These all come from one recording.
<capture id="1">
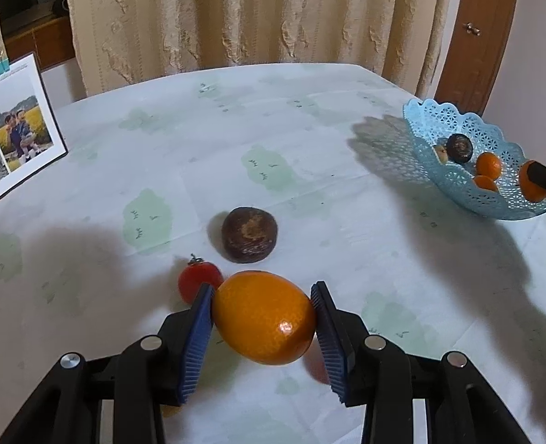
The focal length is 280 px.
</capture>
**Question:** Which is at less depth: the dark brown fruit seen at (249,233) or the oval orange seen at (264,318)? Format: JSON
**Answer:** {"answer": "oval orange"}

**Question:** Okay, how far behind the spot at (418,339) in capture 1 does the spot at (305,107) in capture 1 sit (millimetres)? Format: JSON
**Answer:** {"answer_mm": 208}

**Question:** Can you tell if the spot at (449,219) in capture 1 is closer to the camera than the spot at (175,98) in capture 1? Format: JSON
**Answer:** {"answer": true}

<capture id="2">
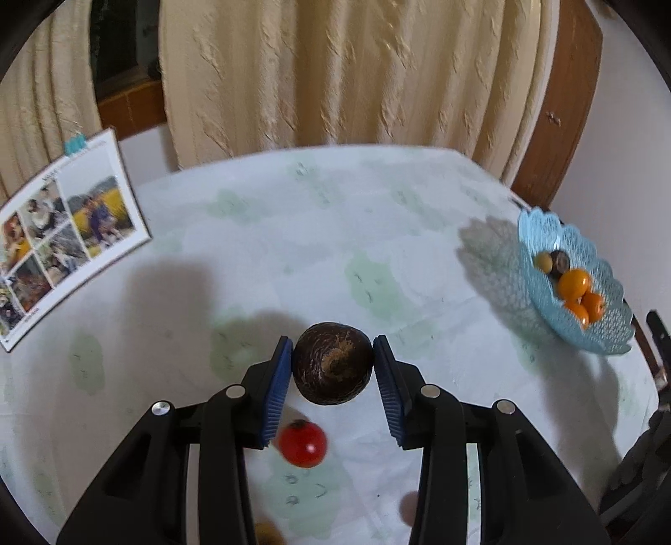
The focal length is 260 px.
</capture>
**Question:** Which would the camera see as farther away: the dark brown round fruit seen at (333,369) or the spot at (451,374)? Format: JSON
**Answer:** {"answer": "spot at (451,374)"}

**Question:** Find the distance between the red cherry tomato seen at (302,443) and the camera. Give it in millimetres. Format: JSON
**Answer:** {"answer_mm": 119}

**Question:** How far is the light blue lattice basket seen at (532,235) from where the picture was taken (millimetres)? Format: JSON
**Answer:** {"answer_mm": 260}

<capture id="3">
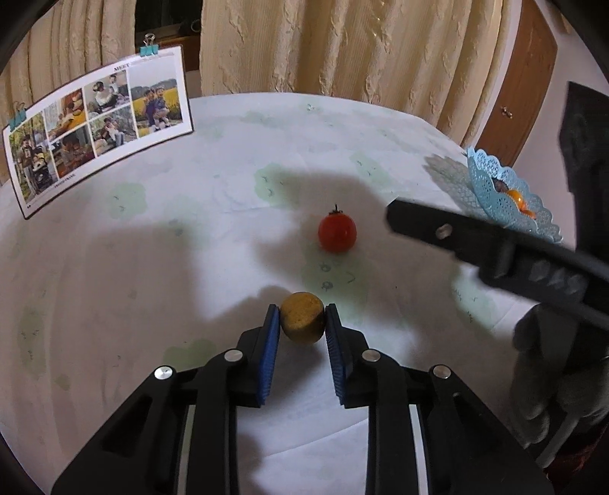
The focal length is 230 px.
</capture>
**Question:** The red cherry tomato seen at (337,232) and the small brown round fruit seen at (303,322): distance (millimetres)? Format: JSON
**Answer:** {"answer_mm": 72}

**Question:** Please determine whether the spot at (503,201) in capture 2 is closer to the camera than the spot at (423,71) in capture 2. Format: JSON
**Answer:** {"answer": true}

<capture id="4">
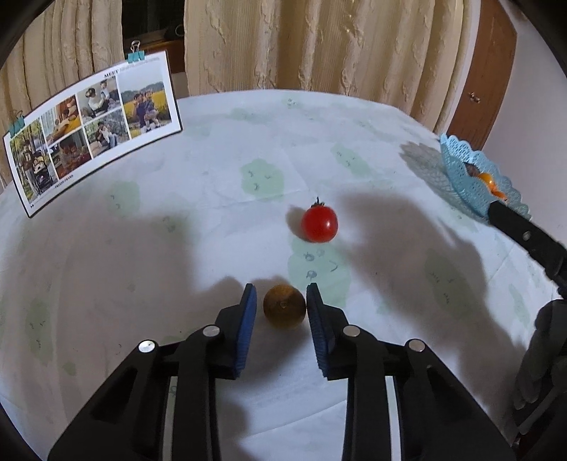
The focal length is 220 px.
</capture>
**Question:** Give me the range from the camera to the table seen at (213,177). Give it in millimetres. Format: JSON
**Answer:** {"answer_mm": 216}

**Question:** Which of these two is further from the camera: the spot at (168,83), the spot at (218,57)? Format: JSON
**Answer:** {"answer": "spot at (218,57)"}

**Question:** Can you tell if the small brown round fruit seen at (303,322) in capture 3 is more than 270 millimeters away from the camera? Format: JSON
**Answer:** {"answer": false}

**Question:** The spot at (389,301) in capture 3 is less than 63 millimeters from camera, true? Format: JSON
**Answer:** {"answer": false}

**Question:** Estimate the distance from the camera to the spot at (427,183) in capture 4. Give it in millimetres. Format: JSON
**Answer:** {"answer_mm": 254}

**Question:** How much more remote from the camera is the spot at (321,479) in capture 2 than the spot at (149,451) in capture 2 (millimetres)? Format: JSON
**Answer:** {"answer_mm": 77}

